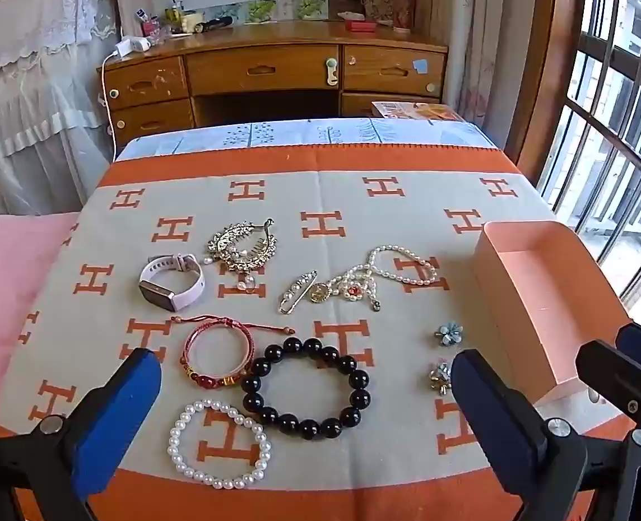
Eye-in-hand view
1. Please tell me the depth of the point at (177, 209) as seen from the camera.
40.2 centimeters
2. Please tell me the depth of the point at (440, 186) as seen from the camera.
43.6 centimeters
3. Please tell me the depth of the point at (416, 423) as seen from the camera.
22.9 centimeters
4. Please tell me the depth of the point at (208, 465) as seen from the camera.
20.4 centimeters
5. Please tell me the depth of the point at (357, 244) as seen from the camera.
35.7 centimeters
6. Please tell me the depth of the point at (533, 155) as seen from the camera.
84.5 centimeters
